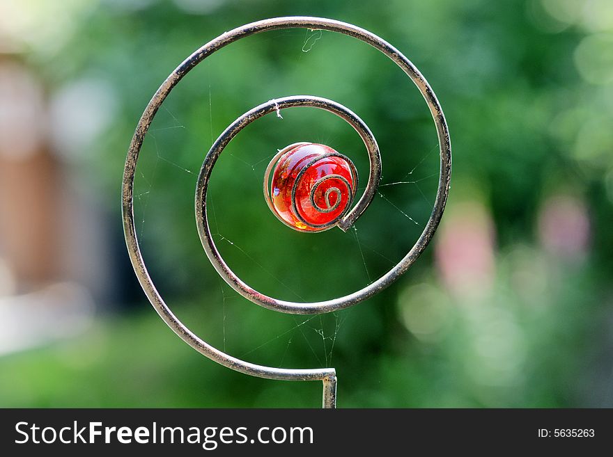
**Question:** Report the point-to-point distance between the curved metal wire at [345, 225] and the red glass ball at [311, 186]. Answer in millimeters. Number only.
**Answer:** 26

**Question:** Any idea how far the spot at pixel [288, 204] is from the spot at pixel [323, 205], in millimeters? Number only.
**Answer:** 10

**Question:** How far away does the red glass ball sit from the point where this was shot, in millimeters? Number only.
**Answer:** 270

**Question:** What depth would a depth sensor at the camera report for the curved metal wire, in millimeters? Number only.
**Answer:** 291

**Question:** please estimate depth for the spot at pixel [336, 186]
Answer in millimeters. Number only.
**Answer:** 275

